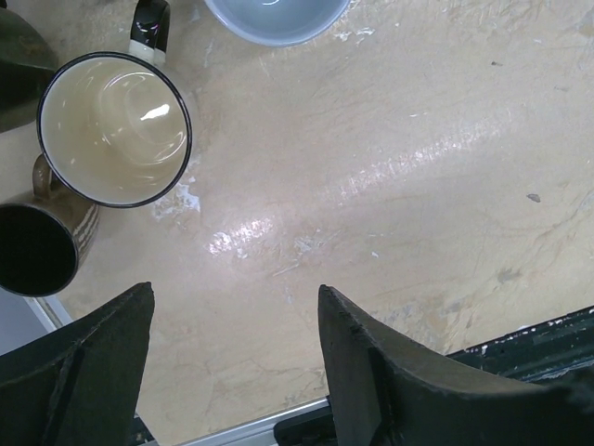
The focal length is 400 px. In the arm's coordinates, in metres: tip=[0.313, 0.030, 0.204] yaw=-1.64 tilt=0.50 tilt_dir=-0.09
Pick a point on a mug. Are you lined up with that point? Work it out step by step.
Mug: at (32, 234)
Where the gripper would land: (241, 176)
Offset right in the image ~ -0.138 m
Offset up in the image ~ -0.024 m
Image right, in the arm's axes = (cos(yaw), sin(yaw)) = (cos(-1.64), sin(-1.64)) = (-0.069, -0.998)
Image up, in the arm's axes = (-sin(yaw), cos(yaw)) = (0.998, -0.069)
Move = offset right * image right + offset up * image up = -0.138 * (-0.069, -0.998) + (-0.024) * (0.998, -0.069) = (-0.014, 0.139) m
New position = tip + move = (0.313, 0.030) + (-0.014, 0.139) = (0.299, 0.169) m
Length of the move = sqrt((-0.014)**2 + 0.139**2) = 0.140 m
Lined up (within 0.02 m)? 0.140 >= 0.02, so no
